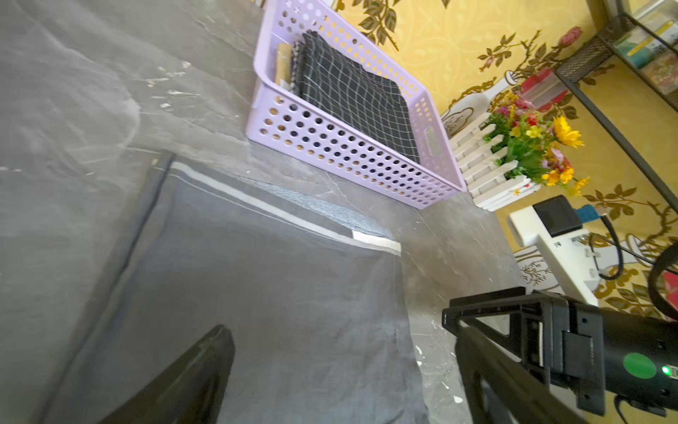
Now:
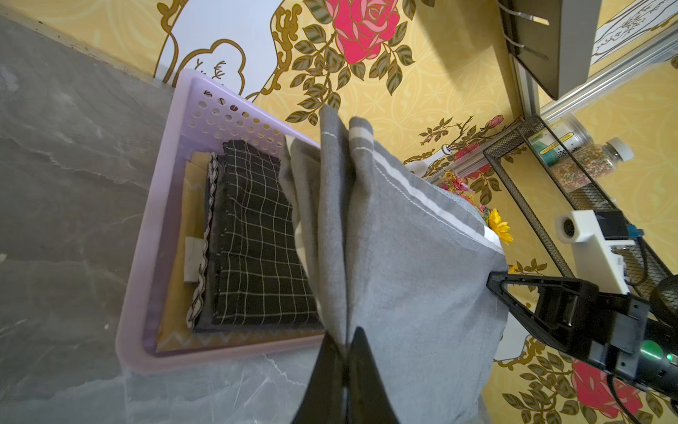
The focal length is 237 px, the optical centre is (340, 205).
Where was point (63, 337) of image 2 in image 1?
[217, 110]
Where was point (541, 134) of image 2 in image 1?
[630, 34]
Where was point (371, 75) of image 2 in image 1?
out of view
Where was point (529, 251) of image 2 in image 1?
[613, 177]
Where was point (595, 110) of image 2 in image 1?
out of view
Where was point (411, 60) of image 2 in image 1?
out of view
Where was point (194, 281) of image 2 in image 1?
hidden
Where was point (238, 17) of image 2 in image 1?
out of view
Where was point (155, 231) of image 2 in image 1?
[268, 33]
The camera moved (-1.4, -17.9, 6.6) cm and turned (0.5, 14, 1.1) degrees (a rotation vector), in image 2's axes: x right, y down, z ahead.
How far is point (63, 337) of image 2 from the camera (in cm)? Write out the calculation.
Same point in image 1: (217, 110)
Lens distortion: small, but non-square pixels can throw off triangulation
Estimated depth ≈ 16.0 cm
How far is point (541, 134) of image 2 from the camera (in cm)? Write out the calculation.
Same point in image 1: (630, 34)
Lens distortion: small, but non-square pixels can throw off triangulation
Estimated depth ≈ 54.4 cm
